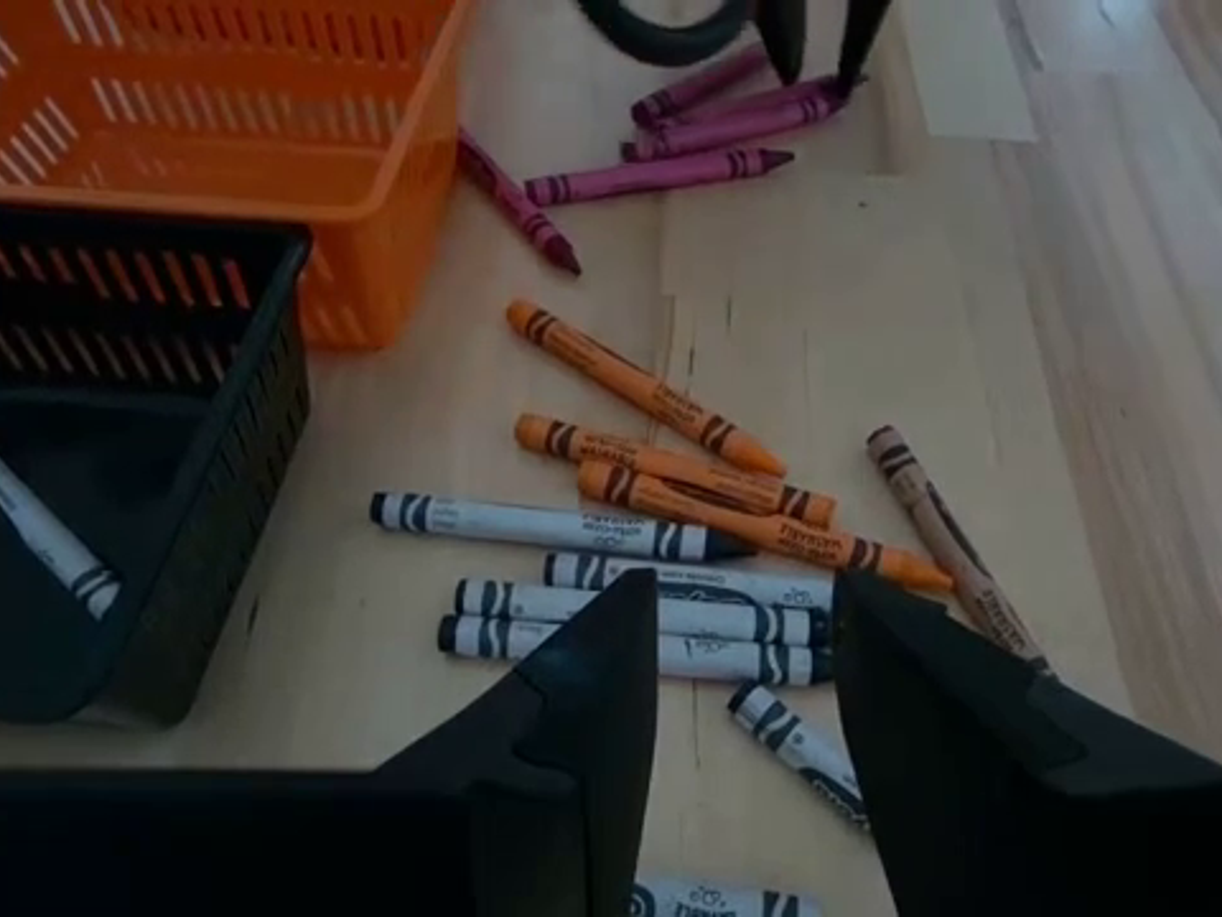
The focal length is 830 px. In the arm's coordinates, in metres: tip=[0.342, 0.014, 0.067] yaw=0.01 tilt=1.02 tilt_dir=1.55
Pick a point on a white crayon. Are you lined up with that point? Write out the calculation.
White crayon: at (52, 538)
Spot straight below the gripper: (704, 778)
Offset right in the picture ≈ -0.148 m
Offset up in the picture ≈ 0.047 m
Picture right, in the arm's axes = (cos(yaw), sin(yaw)) = (cos(0.01), sin(0.01)) = (1.000, 0.010)
Picture up, in the arm's axes = (-sin(yaw), cos(yaw)) = (-0.010, 1.000)
Move = offset right × picture right + offset up × picture up = -0.148 × (1.000, 0.010) + 0.047 × (-0.010, 1.000) = (-0.148, 0.046) m
Goal = tip + move = (0.342, 0.014) + (-0.148, 0.046) = (0.194, 0.060) m
Distance to move = √((-0.148)² + 0.046²) = 0.155 m
Lined up (within 0.02 m)? 0.155 ≥ 0.02, so no
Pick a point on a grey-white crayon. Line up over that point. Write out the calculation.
Grey-white crayon: at (780, 729)
Spot straight below the gripper: (704, 778)
Offset right in the picture ≈ 0.016 m
Offset up in the picture ≈ 0.008 m
Picture right, in the arm's axes = (cos(yaw), sin(yaw)) = (cos(0.01), sin(0.01)) = (1.000, 0.010)
Picture up, in the arm's axes = (-sin(yaw), cos(yaw)) = (-0.010, 1.000)
Move = offset right × picture right + offset up × picture up = 0.016 × (1.000, 0.010) + 0.008 × (-0.010, 1.000) = (0.016, 0.008) m
Goal = tip + move = (0.342, 0.014) + (0.016, 0.008) = (0.358, 0.022) m
Distance to move = √(0.016² + 0.008²) = 0.018 m
Lined up to begin with (within 0.02 m)? 0.018 < 0.02, so yes
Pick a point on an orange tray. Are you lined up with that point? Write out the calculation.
Orange tray: at (243, 110)
Spot straight below the gripper: (704, 778)
Offset right in the picture ≈ -0.151 m
Offset up in the picture ≈ 0.210 m
Picture right, in the arm's axes = (cos(yaw), sin(yaw)) = (cos(0.01), sin(0.01)) = (1.000, 0.010)
Picture up, in the arm's axes = (-sin(yaw), cos(yaw)) = (-0.010, 1.000)
Move = offset right × picture right + offset up × picture up = -0.151 × (1.000, 0.010) + 0.210 × (-0.010, 1.000) = (-0.153, 0.208) m
Goal = tip + move = (0.342, 0.014) + (-0.153, 0.208) = (0.189, 0.222) m
Distance to move = √((-0.153)² + 0.208²) = 0.258 m
Lined up (within 0.02 m)? 0.258 ≥ 0.02, so no
